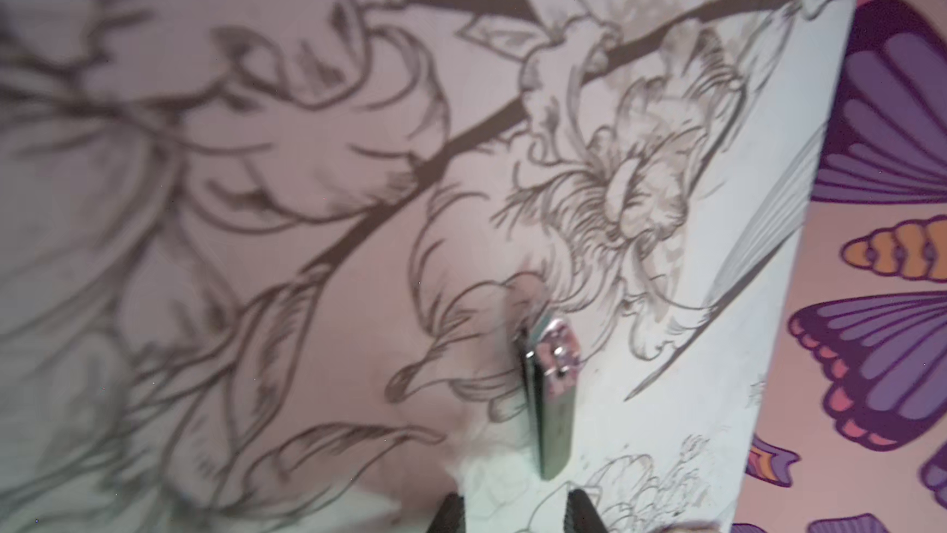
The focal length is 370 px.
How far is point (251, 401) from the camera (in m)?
0.06
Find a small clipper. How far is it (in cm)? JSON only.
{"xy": [550, 349], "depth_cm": 8.8}
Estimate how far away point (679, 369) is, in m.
0.14
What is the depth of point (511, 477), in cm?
10.5
